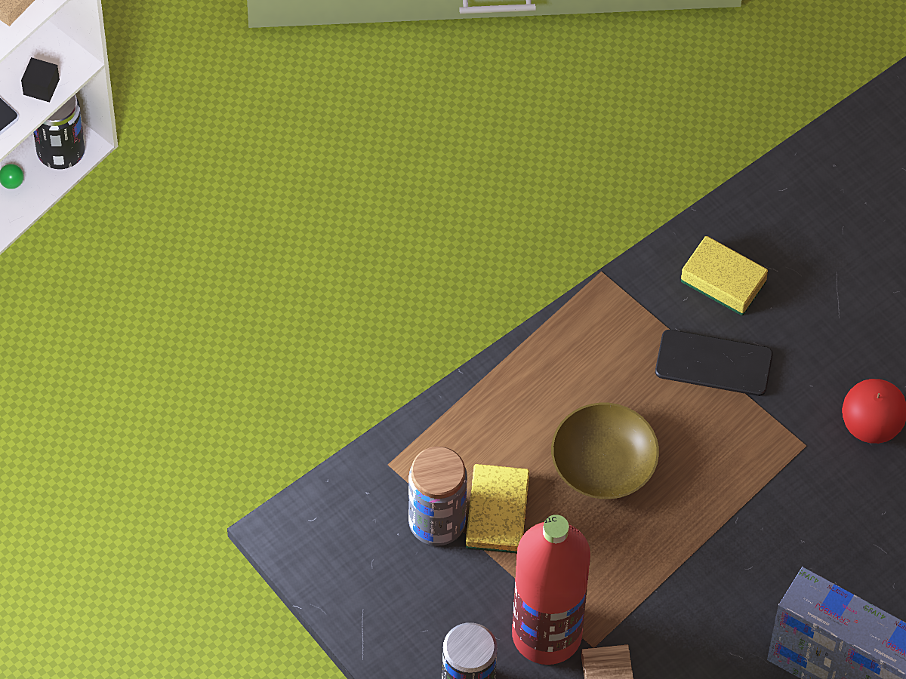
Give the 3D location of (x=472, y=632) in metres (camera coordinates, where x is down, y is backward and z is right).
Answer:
(0.357, -4.926, 0.023)

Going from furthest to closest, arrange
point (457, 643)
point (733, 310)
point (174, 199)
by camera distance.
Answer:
1. point (174, 199)
2. point (733, 310)
3. point (457, 643)

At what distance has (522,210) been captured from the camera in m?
6.378

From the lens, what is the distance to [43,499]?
6131 mm

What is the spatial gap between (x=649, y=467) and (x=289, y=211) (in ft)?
4.517

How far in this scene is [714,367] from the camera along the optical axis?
205.82 inches

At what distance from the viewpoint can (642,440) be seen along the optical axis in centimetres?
516.9

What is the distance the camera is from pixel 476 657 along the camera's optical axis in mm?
4911

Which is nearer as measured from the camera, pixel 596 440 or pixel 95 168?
pixel 596 440

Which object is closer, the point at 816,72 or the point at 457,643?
the point at 457,643

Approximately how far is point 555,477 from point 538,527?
32.7 centimetres

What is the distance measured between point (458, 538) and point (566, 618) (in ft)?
0.825

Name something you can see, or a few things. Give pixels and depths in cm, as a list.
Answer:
- bottle [550, 591]: 484.3 cm

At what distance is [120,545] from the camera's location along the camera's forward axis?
6.097 meters

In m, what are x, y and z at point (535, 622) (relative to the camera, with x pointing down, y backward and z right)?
(0.345, -4.935, 0.101)

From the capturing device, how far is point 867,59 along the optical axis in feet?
21.380

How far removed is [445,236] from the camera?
635.4 centimetres

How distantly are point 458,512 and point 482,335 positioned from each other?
1247 millimetres
